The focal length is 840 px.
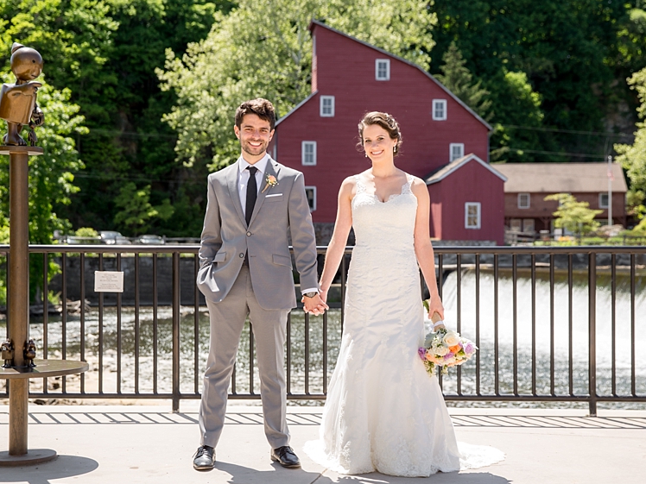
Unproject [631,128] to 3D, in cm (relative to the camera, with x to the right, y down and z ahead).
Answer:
(2730, -1000, 7429)

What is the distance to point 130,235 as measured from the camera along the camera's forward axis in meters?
48.1

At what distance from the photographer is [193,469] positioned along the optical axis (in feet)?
14.5

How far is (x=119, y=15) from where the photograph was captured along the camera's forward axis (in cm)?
5357

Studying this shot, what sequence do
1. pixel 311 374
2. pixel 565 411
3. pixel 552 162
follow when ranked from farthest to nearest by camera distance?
1. pixel 552 162
2. pixel 311 374
3. pixel 565 411

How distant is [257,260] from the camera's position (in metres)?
4.39

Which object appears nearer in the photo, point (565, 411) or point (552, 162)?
point (565, 411)

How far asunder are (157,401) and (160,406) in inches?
197

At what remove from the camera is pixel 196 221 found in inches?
1950

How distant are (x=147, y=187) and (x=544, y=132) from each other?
3601 cm

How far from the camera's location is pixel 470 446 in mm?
4898

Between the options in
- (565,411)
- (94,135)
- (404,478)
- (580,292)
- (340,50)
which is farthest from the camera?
(94,135)

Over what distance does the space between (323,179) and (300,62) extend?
223 inches

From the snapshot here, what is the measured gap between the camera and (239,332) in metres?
4.51

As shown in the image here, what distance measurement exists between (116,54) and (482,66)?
2980 centimetres

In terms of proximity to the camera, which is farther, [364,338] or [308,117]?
[308,117]

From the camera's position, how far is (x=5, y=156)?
26563 millimetres

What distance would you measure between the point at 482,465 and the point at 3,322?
70.9 ft

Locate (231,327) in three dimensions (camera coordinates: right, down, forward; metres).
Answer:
(-0.49, 0.46, 4.47)

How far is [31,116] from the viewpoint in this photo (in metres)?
4.54

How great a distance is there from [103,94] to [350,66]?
2025 centimetres

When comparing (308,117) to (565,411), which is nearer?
(565,411)

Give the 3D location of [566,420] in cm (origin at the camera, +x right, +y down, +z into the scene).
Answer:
(172, 126, 590)
